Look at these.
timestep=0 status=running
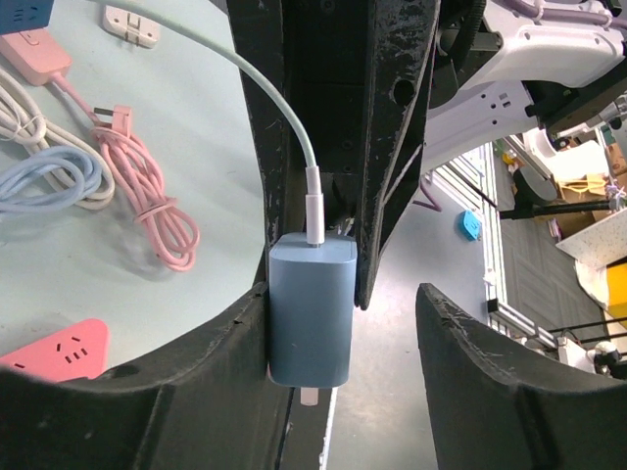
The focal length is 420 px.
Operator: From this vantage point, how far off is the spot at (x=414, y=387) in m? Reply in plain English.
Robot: Relative to the camera, the spot at (x=414, y=387) sits at a depth of 0.656 metres.
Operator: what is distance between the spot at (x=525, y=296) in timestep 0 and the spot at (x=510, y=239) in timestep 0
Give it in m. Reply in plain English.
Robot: distance from the spot at (x=525, y=296) in timestep 0 to the spot at (x=510, y=239) in timestep 0 is roughly 0.428 metres
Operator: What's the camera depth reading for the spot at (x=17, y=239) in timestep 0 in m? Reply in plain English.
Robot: The estimated depth of the spot at (x=17, y=239) in timestep 0 from the camera is 0.411 metres.
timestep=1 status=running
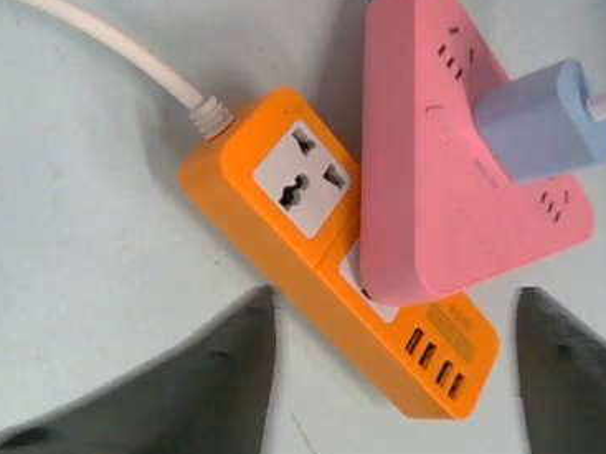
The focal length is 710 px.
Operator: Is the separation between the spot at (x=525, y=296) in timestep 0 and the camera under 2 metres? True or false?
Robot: false
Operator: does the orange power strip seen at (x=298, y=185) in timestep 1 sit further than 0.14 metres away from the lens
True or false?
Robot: true
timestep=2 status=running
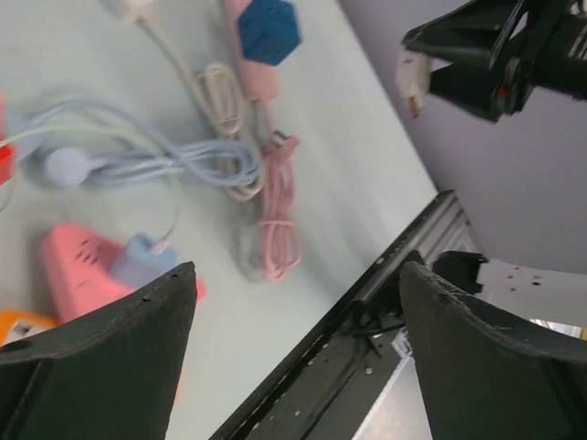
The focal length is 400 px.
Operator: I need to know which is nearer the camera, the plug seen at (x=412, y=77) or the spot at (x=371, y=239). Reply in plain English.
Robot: Out of the plug seen at (x=412, y=77) and the spot at (x=371, y=239), closest to the camera is the plug seen at (x=412, y=77).
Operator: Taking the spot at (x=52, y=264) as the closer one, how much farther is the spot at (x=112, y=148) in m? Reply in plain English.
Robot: Seen from the camera, the spot at (x=112, y=148) lies further off than the spot at (x=52, y=264) by about 0.082 metres.
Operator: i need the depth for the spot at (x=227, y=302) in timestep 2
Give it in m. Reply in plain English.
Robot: Measured from the camera, the spot at (x=227, y=302) in timestep 2 is 0.454 metres away.
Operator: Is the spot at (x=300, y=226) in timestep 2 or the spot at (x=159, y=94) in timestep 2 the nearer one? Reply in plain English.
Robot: Checking the spot at (x=300, y=226) in timestep 2 against the spot at (x=159, y=94) in timestep 2, the one with less depth is the spot at (x=159, y=94) in timestep 2.
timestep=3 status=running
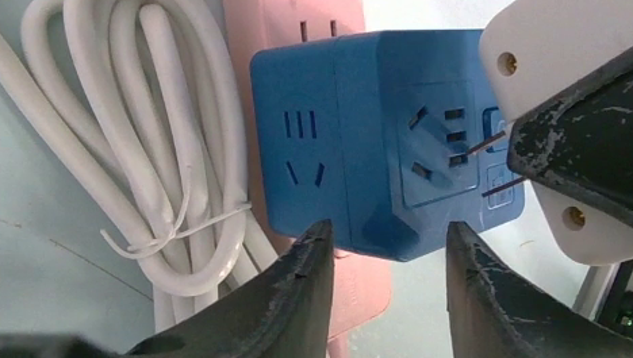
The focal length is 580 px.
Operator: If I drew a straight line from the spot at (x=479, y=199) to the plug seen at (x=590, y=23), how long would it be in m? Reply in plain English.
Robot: The 3D distance between the spot at (x=479, y=199) and the plug seen at (x=590, y=23) comes to 0.063 metres.
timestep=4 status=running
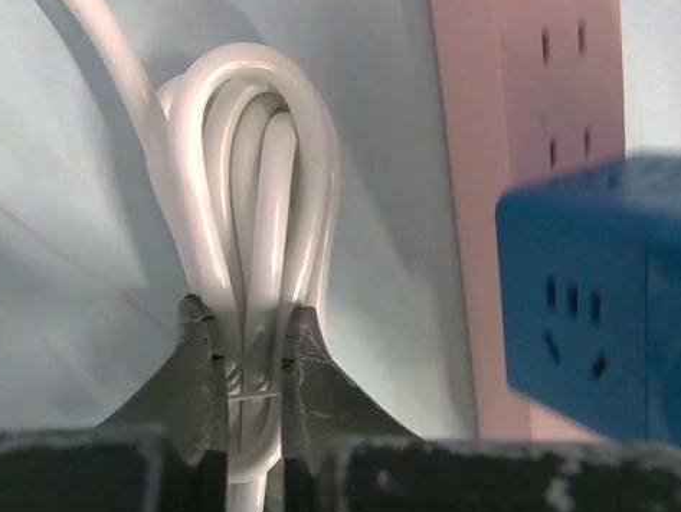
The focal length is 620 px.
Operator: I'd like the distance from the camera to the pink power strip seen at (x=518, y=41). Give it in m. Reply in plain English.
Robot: The estimated depth of the pink power strip seen at (x=518, y=41) from the camera is 0.159 metres.
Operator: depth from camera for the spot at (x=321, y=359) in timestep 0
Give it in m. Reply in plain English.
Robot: The distance between the lens and the spot at (x=321, y=359) in timestep 0 is 0.131 metres.
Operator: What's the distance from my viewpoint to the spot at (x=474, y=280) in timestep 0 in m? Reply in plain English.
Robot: The distance between the camera and the spot at (x=474, y=280) in timestep 0 comes out to 0.881 metres.
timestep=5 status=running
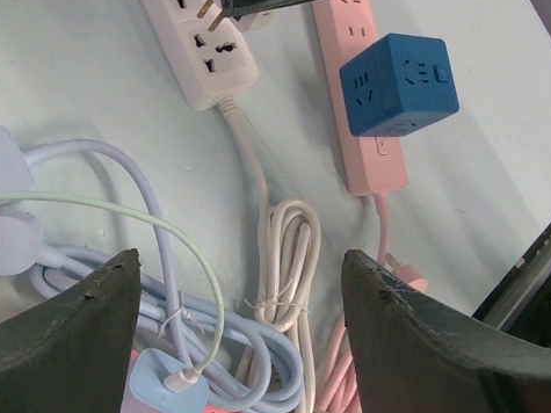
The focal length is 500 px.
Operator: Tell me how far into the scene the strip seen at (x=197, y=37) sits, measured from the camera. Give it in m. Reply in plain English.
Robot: Looking through the camera, the strip seen at (x=197, y=37) is about 0.352 metres away.
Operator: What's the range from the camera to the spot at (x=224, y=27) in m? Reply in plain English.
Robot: The spot at (x=224, y=27) appears at a camera distance of 0.358 metres.
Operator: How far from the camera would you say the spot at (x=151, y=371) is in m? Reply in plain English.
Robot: Along the camera's viewing axis, the spot at (x=151, y=371) is 0.246 metres out.
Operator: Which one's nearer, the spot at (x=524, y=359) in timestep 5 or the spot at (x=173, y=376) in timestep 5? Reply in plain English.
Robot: Comparing the spot at (x=524, y=359) in timestep 5 with the spot at (x=173, y=376) in timestep 5, the nearer to the camera is the spot at (x=524, y=359) in timestep 5.
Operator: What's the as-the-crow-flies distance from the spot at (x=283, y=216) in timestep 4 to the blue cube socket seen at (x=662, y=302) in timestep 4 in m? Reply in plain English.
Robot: The Euclidean distance from the spot at (x=283, y=216) in timestep 4 to the blue cube socket seen at (x=662, y=302) in timestep 4 measures 0.079 metres.
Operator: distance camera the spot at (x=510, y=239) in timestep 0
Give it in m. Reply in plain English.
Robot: The camera is separated from the spot at (x=510, y=239) in timestep 0 by 2.946 metres.
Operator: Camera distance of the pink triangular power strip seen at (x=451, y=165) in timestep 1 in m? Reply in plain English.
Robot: The picture puts the pink triangular power strip seen at (x=451, y=165) in timestep 1 at a depth of 0.275 metres.
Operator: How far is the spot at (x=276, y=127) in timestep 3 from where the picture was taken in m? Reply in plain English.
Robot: Measured from the camera, the spot at (x=276, y=127) in timestep 3 is 0.177 metres away.
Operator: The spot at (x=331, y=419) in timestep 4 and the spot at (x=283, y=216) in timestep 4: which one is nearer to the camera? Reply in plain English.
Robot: Checking the spot at (x=331, y=419) in timestep 4 against the spot at (x=283, y=216) in timestep 4, the one with less depth is the spot at (x=331, y=419) in timestep 4.
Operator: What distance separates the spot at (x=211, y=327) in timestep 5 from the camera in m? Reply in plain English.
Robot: Measured from the camera, the spot at (x=211, y=327) in timestep 5 is 0.311 metres away.
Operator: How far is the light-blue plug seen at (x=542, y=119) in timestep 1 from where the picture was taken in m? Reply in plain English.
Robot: The depth of the light-blue plug seen at (x=542, y=119) in timestep 1 is 0.266 metres.
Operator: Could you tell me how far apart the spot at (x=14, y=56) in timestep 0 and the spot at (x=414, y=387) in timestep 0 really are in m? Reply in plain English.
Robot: The direct distance between the spot at (x=14, y=56) in timestep 0 and the spot at (x=414, y=387) in timestep 0 works out to 0.659 metres.
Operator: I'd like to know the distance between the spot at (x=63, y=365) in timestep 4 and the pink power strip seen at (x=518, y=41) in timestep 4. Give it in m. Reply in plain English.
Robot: A straight line from the spot at (x=63, y=365) in timestep 4 to the pink power strip seen at (x=518, y=41) in timestep 4 would be 0.137 metres long.
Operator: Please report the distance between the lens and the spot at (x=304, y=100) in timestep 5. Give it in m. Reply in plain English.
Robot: The camera sees the spot at (x=304, y=100) in timestep 5 at a depth of 0.421 metres.
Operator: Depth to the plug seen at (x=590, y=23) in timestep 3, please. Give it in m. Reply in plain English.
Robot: The distance from the camera to the plug seen at (x=590, y=23) in timestep 3 is 0.116 metres.
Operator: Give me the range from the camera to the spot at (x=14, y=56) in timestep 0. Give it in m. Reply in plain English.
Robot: Judging by eye, the spot at (x=14, y=56) in timestep 0 is 0.450 metres from the camera.
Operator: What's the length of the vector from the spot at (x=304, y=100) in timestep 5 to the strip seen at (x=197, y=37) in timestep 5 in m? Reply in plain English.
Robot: The Euclidean distance from the spot at (x=304, y=100) in timestep 5 to the strip seen at (x=197, y=37) in timestep 5 measures 0.110 metres.
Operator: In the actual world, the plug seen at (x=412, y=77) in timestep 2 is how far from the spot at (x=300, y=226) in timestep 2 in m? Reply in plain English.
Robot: The segment joining the plug seen at (x=412, y=77) in timestep 2 and the spot at (x=300, y=226) in timestep 2 has a length of 0.261 metres.
